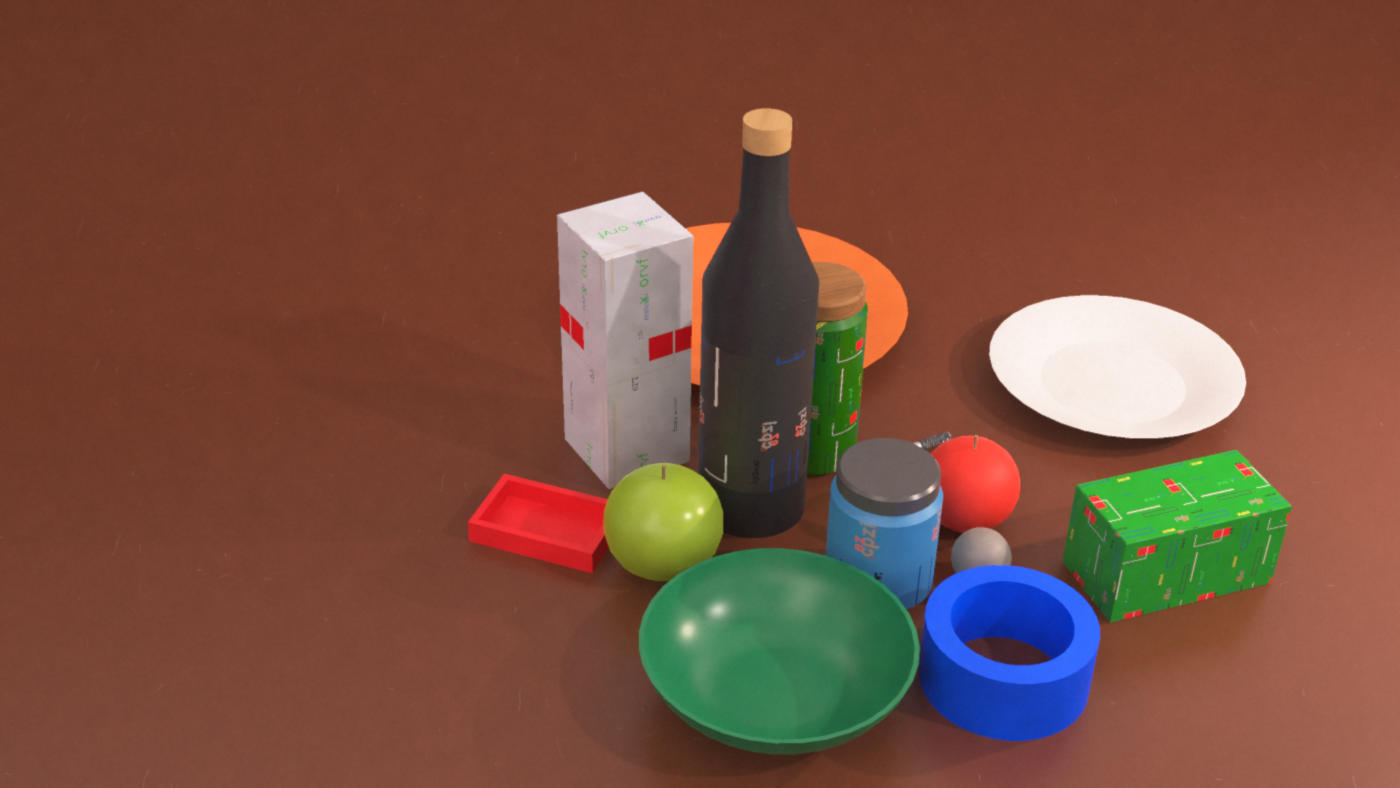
[request] How far does the camera sit from the spot at (565, 184) (inches)? A rough figure will do.
[reply] 64 inches
[request] How far does the camera sit from the bottle at (759, 346) (inches)? A rough figure will do.
[reply] 44 inches
[request] How far does the camera sit from the box at (626, 335) (inches)? A rough figure will do.
[reply] 47 inches
[request] How far does the camera sit from the spot at (1134, 599) (inches)? A rough figure will do.
[reply] 45 inches
[request] How far does the camera sit from the ball at (980, 550) (inches)? A rough figure will do.
[reply] 46 inches
[request] How far does the camera sit from the bowl at (778, 650) (inches)? A rough figure will do.
[reply] 44 inches
[request] Can you tell how far the spot at (746, 443) is from the camera (inches)? A rough figure will do.
[reply] 46 inches
